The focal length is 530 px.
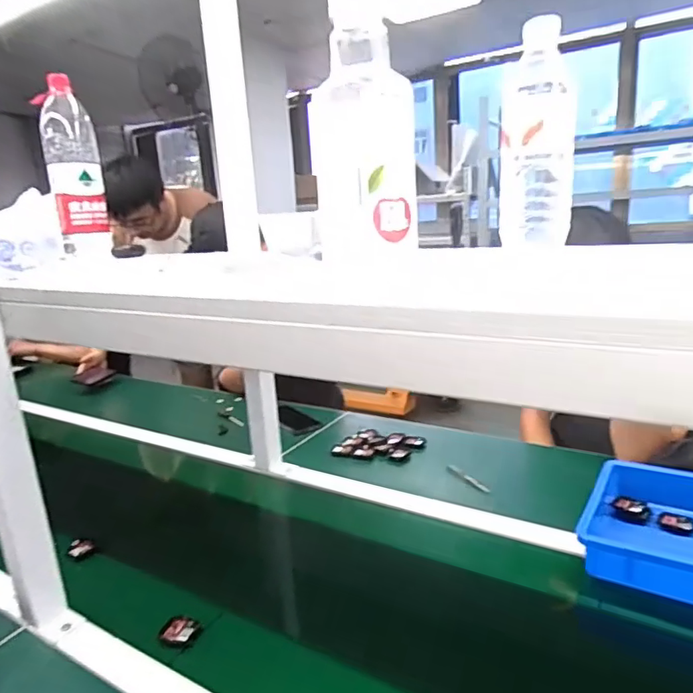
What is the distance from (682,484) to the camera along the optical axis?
79.2 centimetres

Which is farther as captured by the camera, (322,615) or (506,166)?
(322,615)

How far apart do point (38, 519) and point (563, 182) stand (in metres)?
0.72

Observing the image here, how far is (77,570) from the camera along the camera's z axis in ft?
2.36

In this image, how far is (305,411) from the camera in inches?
53.68

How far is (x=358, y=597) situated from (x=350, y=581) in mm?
39

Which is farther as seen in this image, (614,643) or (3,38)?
(3,38)

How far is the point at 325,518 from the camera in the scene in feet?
3.45

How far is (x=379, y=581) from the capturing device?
3.508 feet

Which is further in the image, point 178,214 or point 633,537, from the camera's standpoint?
point 178,214

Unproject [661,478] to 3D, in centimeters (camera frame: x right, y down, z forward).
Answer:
(48.3, 20.3, 80.7)

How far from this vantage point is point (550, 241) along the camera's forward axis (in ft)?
1.80

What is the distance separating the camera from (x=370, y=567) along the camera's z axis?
1.06m

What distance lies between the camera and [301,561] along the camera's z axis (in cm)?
106.2

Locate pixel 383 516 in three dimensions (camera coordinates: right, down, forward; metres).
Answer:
(0.075, 0.344, 1.067)

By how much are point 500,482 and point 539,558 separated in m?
0.21

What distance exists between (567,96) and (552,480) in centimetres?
84.6

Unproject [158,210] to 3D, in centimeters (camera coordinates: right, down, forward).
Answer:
(-59.8, -43.4, 167.3)

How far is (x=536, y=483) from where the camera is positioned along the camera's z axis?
3.695 ft

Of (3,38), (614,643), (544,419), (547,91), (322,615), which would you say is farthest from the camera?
(3,38)

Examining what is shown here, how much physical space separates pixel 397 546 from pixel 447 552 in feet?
0.41

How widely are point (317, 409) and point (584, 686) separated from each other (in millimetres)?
877

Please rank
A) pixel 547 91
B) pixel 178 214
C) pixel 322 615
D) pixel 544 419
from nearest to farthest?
pixel 547 91 < pixel 322 615 < pixel 544 419 < pixel 178 214
